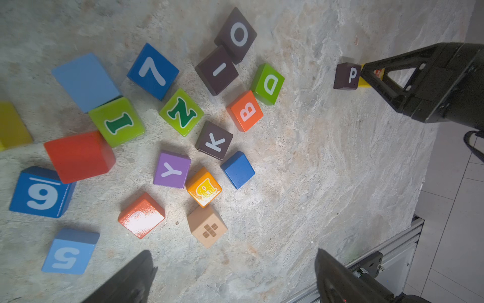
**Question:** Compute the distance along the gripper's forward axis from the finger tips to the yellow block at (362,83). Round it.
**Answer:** 20 centimetres

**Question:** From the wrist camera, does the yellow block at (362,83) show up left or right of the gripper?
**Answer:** right

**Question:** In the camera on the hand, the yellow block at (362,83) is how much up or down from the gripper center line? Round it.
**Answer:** 7 centimetres up

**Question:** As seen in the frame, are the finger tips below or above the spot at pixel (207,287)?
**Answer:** above

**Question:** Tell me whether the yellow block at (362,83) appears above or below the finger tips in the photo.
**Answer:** above

